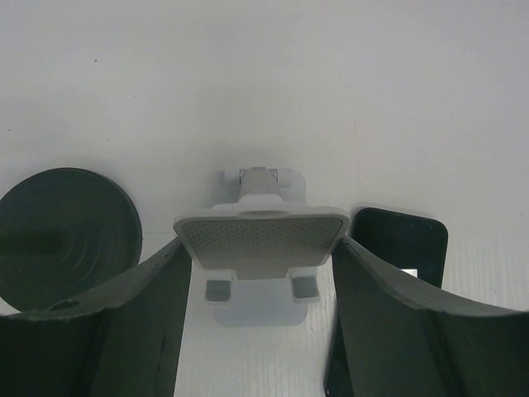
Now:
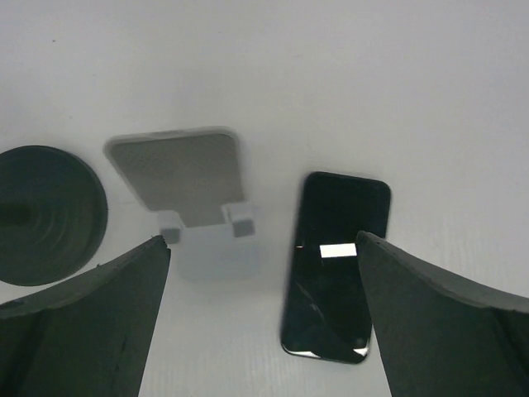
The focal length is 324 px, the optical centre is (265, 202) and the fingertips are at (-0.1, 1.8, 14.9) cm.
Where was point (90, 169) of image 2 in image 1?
[126, 196]
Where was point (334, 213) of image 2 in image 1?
[386, 252]
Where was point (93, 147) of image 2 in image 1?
[131, 172]
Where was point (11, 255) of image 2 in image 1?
[37, 285]
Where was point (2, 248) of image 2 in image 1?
[29, 277]
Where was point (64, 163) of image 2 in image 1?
[99, 188]
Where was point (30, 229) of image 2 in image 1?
[60, 258]
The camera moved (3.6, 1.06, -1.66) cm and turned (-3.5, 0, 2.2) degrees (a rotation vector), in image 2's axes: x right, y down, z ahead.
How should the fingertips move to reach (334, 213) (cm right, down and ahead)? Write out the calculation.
In image 1: (386, 252)
Lens distortion: small
Corrected for the turn = (386, 252) rotated by (3.5, 0, -2.2) degrees = (387, 227)
Disparity in x = 387 − 334 = 53 px
Pixels from centre = 387 − 265 = 122 px
Depth = (focal length × move right − pixels from centre × move ahead) ÷ disparity = (324 × 3.6 − 122 × (-1.66)) ÷ 53 = (1166.4 − (-202.52)) ÷ 53 = 1368.92 ÷ 53 = 25.8 cm
Right of the camera = (x − centre x) × depth ÷ focal length = (334 − 265) × 25.8 ÷ 324 = 5.5 cm
Down from the camera = (y − centre y) × depth ÷ focal length = (213 − 202) × 25.8 ÷ 324 = 0.9 cm
Offset = (right, down, depth) − fingertips = (5.5, 0.9, 25.8) − (-0.1, 1.8, 14.9) = (5.6, -0.9, 10.9) cm
Is that point where the fingertips would close? no
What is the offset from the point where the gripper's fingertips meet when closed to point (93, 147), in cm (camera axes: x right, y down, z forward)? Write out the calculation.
In image 1: (131, 172)
Lens distortion: small
Corrected for the turn = (131, 172) rotated by (3.5, 0, -2.2) degrees = (129, 157)
Disparity in x = 129 − 93 = 36 px
Pixels from centre = 129 − 265 = -136 px
Depth = (focal length × move right − pixels from centre × move ahead) ÷ disparity = (324 × 3.6 − (-136) × (-1.66)) ÷ 36 = (1166.4 − 225.76) ÷ 36 = 940.64 ÷ 36 = 26.1 cm
Right of the camera = (x − centre x) × depth ÷ focal length = (93 − 265) × 26.1 ÷ 324 = -13.9 cm
Down from the camera = (y − centre y) × depth ÷ focal length = (147 − 202) × 26.1 ÷ 324 = -4.4 cm
Offset = (right, down, depth) − fingertips = (-13.9, -4.4, 26.1) − (-0.1, 1.8, 14.9) = (-13.8, -6.2, 11.2) cm
Is that point where the fingertips would close? no
